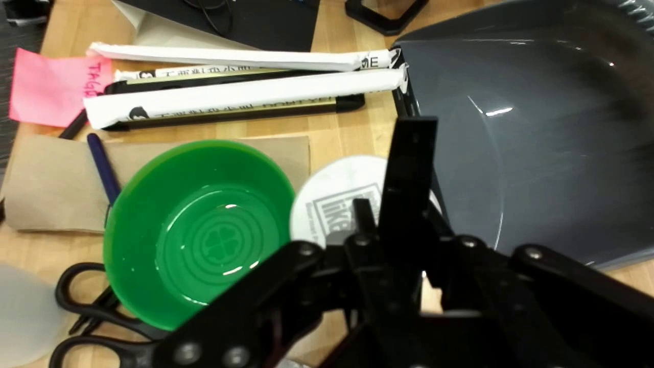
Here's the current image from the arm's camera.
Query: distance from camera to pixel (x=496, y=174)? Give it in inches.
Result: 11.4
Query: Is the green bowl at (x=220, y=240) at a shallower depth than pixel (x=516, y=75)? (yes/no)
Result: Yes
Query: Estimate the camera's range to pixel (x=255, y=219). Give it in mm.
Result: 277
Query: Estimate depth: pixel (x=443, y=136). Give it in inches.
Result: 12.1
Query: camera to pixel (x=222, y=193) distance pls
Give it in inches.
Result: 11.1
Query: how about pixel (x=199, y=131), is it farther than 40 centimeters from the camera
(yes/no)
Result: No
